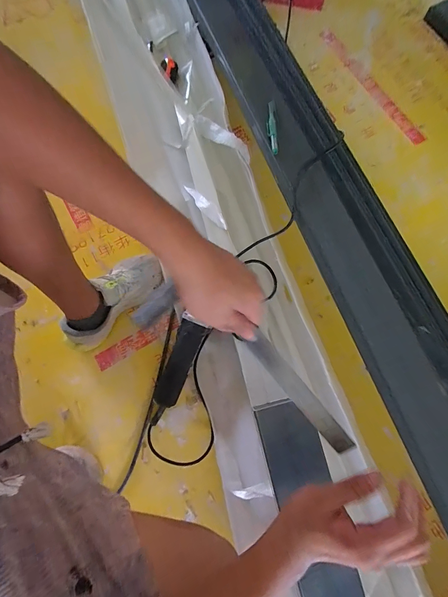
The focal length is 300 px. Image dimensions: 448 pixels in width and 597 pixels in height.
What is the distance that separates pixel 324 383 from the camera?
573 millimetres

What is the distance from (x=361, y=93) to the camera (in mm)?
885

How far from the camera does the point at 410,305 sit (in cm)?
56.3

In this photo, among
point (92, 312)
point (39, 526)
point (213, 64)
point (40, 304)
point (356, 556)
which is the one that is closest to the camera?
point (356, 556)

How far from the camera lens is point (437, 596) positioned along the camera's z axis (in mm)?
611

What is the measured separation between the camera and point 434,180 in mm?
828

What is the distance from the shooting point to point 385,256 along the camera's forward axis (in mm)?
589

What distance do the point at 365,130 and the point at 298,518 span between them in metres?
0.969

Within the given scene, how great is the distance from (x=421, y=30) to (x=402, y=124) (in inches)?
12.61

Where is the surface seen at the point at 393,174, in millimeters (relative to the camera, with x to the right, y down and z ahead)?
(475, -347, 841)

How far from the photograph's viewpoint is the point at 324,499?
324mm

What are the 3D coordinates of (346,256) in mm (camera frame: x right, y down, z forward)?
(235, -81, 577)

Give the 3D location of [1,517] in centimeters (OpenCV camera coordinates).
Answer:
(-22.9, 22.6, 30.9)

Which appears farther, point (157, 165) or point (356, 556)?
point (157, 165)

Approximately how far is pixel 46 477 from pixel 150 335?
1.290ft

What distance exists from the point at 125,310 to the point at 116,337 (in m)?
0.069

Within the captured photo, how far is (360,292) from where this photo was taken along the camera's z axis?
57.1 centimetres

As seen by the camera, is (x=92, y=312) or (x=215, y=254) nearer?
(x=215, y=254)

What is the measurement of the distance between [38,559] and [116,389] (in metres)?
0.405

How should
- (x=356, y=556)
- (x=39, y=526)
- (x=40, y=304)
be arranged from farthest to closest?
(x=40, y=304), (x=39, y=526), (x=356, y=556)

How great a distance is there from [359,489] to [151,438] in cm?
50.3

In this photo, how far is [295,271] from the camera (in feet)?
2.608

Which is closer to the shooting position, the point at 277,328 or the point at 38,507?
the point at 38,507
